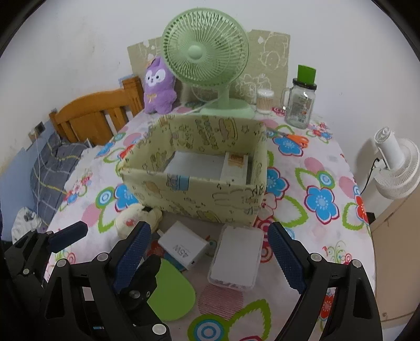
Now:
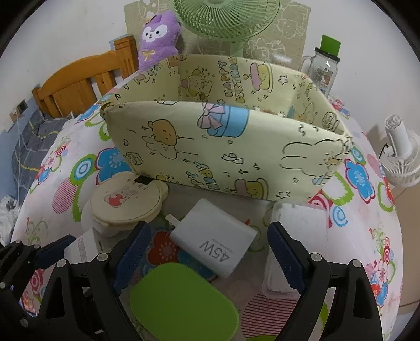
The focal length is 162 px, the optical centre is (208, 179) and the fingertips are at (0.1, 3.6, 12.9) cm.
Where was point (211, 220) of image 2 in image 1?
[181, 234]
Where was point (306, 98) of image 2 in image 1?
[256, 146]
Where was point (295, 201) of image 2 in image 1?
[239, 224]
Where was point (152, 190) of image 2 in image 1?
[152, 215]
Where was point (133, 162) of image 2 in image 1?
[139, 198]
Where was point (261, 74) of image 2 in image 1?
[227, 127]
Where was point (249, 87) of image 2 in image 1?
[220, 137]
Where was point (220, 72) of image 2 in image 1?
[198, 127]
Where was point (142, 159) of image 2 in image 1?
[144, 197]
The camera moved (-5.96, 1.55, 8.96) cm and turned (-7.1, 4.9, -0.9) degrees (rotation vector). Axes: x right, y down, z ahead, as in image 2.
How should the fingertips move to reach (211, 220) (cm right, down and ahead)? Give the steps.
Same point in image 1: (181, 234)
Lens distortion: small
Without the rotation = (181, 234) rotated by (7.1, -4.9, 0.9) degrees = (167, 213)
Parallax in x = 167 - 211 = -44 px
Pixels from centre = 167 - 208 = -41 px
Depth = (focal length × move right - pixels from centre × move ahead) / parallax = (162 × (-5.96) - (-41) × 8.96) / (-44) = (-965.52 - (-367.36)) / (-44) = -598.16 / (-44) = 13.6 cm
Right of the camera = (x - centre x) × depth / focal length = (211 - 208) × 13.6 / 162 = 0.3 cm
Down from the camera = (y - centre y) × depth / focal length = (220 - 179) × 13.6 / 162 = 3.4 cm
Offset = (right, down, depth) - fingertips = (0.3, 3.4, 13.6) - (0.1, 3.6, 12.9) = (0.2, -0.2, 0.7) cm
If I closed now, would that point be between the fingertips? maybe
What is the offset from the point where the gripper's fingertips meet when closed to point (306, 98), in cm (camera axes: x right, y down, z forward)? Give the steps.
Same point in image 1: (256, 146)
Lens distortion: too large to triangulate
Depth ≈ 14.9 cm
Right of the camera ≈ 11.6 cm
Down from the camera ≈ -9.7 cm
Offset = (right, down, depth) - fingertips = (11.6, -9.7, 14.9) - (0.1, 3.6, 12.9) = (11.5, -13.3, 2.0) cm
If I closed now, would that point be between the fingertips? no
